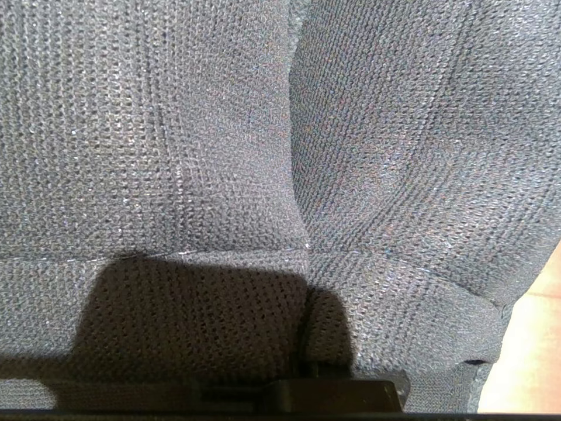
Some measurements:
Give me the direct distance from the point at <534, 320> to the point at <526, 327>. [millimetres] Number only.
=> 20
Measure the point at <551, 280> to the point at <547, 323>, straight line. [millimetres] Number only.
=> 74
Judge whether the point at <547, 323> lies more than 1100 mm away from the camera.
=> no
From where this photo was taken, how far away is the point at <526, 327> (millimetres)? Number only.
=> 675
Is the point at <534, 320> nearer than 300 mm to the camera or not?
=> no
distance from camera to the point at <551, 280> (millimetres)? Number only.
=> 700
